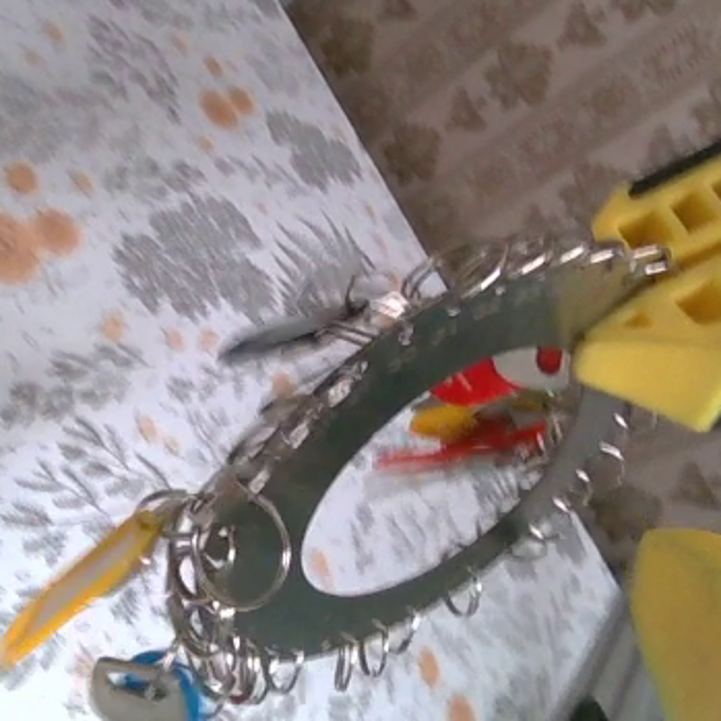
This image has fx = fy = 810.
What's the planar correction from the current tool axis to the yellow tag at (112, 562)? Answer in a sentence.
The alignment correction needed for the yellow tag at (112, 562) in the gripper's frame is 3.4 cm left and 6.3 cm down.

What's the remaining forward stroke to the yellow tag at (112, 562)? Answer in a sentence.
Counting only the direction the gripper points, the yellow tag at (112, 562) is ahead of the jaw tips by 6.3 cm.

